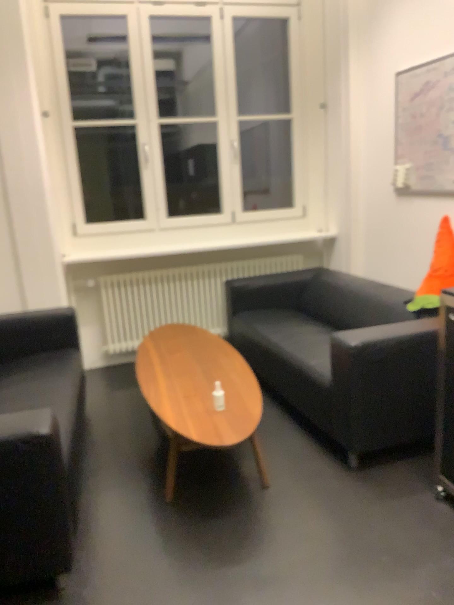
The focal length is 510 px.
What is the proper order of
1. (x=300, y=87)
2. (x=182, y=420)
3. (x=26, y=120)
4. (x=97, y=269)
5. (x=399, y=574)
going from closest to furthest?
1. (x=399, y=574)
2. (x=182, y=420)
3. (x=26, y=120)
4. (x=97, y=269)
5. (x=300, y=87)

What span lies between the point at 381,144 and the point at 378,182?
243 mm

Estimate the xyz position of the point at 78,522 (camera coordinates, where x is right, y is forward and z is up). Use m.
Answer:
(-0.60, 2.07, -0.92)

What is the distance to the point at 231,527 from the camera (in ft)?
6.74

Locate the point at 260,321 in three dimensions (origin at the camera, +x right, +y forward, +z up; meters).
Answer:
(0.24, 3.57, -0.18)

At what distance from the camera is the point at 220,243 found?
4016mm

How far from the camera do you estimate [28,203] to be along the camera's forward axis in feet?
10.6

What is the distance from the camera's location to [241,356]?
352cm

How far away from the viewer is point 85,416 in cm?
307

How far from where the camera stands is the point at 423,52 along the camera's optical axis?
2.79 meters

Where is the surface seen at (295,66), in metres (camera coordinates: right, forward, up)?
(0.57, 4.15, 1.87)

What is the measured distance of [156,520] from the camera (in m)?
2.13

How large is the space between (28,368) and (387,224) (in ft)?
7.77

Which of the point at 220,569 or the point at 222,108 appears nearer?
the point at 220,569

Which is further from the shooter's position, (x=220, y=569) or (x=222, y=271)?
(x=222, y=271)

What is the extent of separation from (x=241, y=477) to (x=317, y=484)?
1.14ft

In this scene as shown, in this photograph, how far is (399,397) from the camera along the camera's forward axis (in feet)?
7.75

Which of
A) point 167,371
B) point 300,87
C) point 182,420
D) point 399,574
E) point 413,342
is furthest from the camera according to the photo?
point 300,87

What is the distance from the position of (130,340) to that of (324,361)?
6.04ft

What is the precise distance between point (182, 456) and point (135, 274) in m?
1.69

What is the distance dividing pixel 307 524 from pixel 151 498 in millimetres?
700

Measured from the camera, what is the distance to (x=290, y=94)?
4207mm

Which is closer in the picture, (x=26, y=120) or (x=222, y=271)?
(x=26, y=120)
